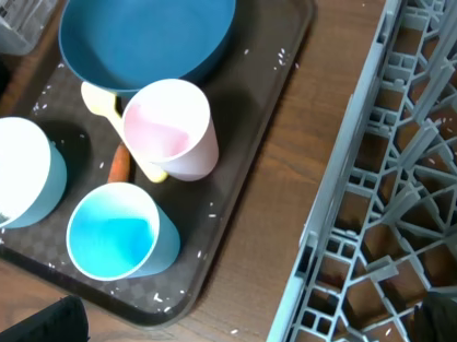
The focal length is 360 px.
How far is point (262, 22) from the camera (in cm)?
41.1
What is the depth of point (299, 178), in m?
0.353
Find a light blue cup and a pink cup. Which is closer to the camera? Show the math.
Light blue cup: pixel (9, 143), depth ≈ 38.7 cm
Pink cup: pixel (168, 126), depth ≈ 34.1 cm
Comparison: 34.1 < 38.7
Closer: pink cup
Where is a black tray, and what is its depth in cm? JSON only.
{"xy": [242, 87], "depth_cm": 39.0}
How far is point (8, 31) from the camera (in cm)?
41.8
